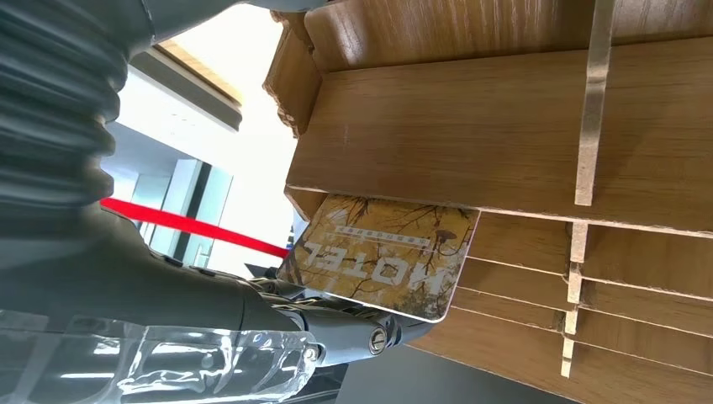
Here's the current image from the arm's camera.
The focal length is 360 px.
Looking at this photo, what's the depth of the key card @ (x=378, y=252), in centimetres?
10.8 cm

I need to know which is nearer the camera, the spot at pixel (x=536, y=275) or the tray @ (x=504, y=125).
the tray @ (x=504, y=125)

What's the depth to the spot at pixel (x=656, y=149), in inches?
3.5 in

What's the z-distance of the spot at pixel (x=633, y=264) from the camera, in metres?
0.104 m

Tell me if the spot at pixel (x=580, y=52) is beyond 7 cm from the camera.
yes

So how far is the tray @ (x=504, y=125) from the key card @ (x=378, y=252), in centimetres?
5.4 cm

